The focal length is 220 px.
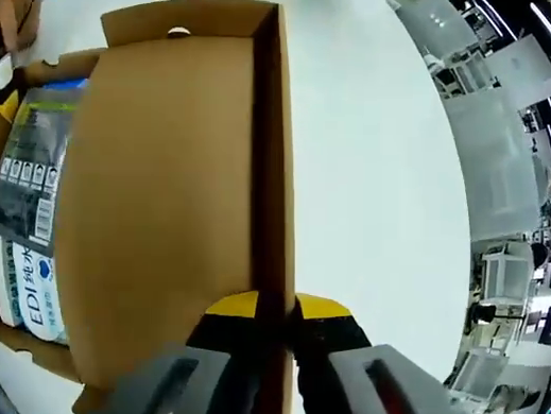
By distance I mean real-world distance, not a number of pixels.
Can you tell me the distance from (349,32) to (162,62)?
44.6 centimetres

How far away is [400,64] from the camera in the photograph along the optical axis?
42.8 centimetres

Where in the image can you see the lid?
(162, 200)

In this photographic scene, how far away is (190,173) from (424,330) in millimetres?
509

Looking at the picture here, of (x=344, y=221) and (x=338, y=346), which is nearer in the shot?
(x=338, y=346)

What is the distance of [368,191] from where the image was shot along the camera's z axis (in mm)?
308

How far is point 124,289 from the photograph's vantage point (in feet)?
0.38

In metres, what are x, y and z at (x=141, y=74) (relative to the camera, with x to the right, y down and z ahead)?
(-0.105, -0.103, 0.131)

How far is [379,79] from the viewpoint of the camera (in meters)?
0.37

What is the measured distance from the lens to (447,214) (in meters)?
0.40

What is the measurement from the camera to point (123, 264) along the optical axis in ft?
0.39

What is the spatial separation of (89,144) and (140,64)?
0.257 feet

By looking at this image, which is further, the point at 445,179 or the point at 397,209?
the point at 445,179

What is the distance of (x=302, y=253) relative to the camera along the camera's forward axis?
0.26 meters

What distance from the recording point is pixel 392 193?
0.33 metres

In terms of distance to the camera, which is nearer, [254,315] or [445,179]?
[254,315]

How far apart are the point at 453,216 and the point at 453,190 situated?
6.5 centimetres

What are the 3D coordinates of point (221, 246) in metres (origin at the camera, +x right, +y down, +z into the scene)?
(-0.032, 0.024, 0.131)
